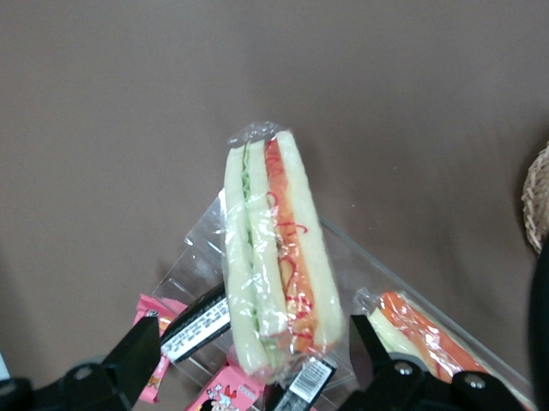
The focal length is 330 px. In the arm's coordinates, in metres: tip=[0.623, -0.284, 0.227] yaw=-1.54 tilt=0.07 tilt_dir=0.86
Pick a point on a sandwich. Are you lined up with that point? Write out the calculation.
Sandwich: pixel (272, 256)
Spot straight below the gripper: (257, 319)
Offset right in the picture ≈ 0.007 m
Offset up in the picture ≈ 0.028 m
Picture right, in the arm's axes = (cos(yaw), sin(yaw)) = (cos(-1.54), sin(-1.54)) = (0.031, -1.000)
Picture up, in the arm's axes = (-sin(yaw), cos(yaw)) = (1.000, 0.031)
Move = offset right * picture right + offset up * picture up = 0.007 * (0.031, -1.000) + 0.028 * (1.000, 0.031) = (0.028, -0.006) m
Goal = tip + move = (0.623, -0.284) + (0.028, -0.006) = (0.651, -0.290) m
Distance to move = sqrt(0.028^2 + (-0.006)^2) = 0.029 m
Lined up (within 0.02 m)? 0.029 >= 0.02, so no
